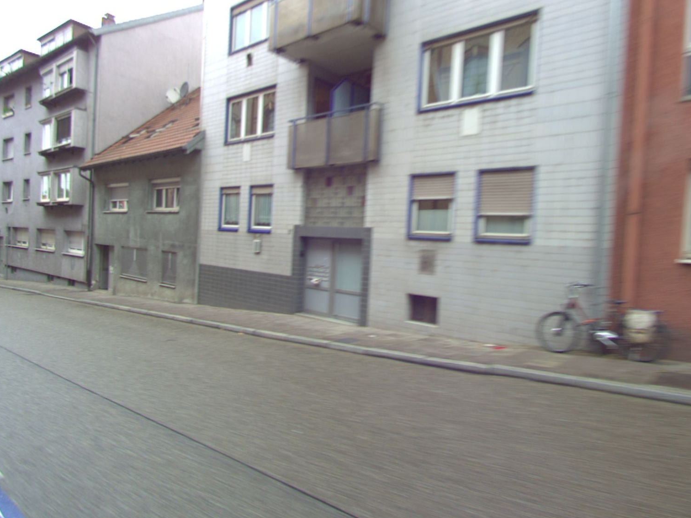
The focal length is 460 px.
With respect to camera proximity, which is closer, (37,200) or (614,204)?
(614,204)

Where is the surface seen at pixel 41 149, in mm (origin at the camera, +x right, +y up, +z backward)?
(-17474, 6084, -26454)

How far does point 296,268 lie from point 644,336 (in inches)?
313

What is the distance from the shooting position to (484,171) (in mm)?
8841

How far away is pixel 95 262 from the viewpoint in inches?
848

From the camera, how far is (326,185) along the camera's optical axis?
1178 centimetres

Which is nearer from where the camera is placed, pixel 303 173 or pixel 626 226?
pixel 626 226

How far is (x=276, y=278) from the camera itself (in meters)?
12.7

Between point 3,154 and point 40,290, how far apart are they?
13.3 meters

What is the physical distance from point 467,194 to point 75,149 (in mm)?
20697

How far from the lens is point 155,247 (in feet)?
56.7

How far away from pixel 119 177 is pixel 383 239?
46.6 feet

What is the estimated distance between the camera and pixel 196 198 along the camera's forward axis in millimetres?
15452

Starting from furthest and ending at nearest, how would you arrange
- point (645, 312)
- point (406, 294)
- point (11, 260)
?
point (11, 260) → point (406, 294) → point (645, 312)

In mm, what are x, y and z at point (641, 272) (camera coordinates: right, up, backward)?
(4533, -198, -7046)

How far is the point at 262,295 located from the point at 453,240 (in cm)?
619

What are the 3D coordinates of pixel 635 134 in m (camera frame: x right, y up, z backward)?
(4.43, 1.85, -7.00)

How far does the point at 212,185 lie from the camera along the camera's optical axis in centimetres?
1492

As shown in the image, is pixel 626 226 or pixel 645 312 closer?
pixel 645 312

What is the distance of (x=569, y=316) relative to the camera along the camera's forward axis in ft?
24.0

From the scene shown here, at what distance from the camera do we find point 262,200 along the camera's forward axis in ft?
44.0

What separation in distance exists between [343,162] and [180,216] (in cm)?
787

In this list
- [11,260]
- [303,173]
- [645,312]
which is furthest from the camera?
[11,260]
